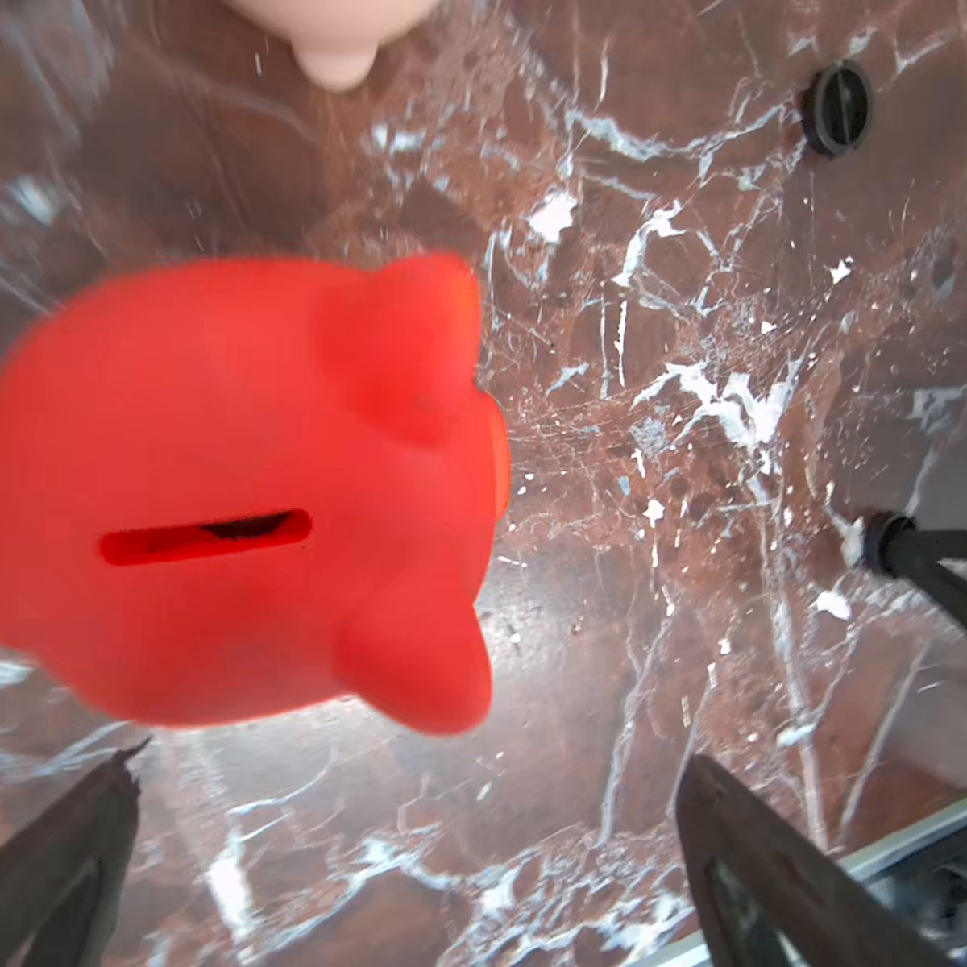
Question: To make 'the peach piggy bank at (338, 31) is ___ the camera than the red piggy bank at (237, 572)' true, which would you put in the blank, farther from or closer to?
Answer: farther from

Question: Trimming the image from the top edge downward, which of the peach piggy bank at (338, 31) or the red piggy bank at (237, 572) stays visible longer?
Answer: the red piggy bank

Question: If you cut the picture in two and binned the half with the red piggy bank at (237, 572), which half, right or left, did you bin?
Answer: left

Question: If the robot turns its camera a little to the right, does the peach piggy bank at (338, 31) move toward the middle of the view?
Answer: no

